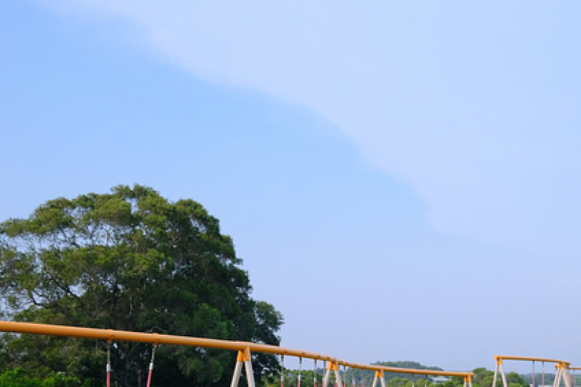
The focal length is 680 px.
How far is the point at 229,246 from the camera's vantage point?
37.7 metres

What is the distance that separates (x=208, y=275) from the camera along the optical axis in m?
36.0

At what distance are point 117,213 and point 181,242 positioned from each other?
353 centimetres

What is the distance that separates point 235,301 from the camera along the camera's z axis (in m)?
36.2

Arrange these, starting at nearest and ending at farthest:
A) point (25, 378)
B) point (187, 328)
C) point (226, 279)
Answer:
1. point (25, 378)
2. point (187, 328)
3. point (226, 279)

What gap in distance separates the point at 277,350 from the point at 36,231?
24.7 metres

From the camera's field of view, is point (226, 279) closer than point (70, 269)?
No

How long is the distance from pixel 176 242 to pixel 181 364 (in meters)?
5.95

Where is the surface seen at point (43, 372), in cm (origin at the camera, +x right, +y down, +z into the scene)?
(-1052, 774, 3042)

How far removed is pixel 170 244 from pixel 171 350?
4914mm

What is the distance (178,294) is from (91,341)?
165 inches

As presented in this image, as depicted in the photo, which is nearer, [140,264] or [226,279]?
[140,264]

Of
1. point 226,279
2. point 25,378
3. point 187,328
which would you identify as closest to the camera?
point 25,378

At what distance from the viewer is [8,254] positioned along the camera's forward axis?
102 ft

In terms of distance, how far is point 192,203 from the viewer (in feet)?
116

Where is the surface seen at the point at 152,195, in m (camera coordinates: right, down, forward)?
(-6.56, 0.17, 34.19)

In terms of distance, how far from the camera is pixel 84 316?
31004mm

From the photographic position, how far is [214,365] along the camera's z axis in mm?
31659

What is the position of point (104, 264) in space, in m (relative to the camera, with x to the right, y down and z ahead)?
(-7.80, 3.07, 30.12)

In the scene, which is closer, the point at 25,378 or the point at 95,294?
the point at 25,378

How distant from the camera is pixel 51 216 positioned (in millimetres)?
32184

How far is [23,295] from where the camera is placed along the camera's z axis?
102ft

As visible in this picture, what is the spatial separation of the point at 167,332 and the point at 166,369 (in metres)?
2.82
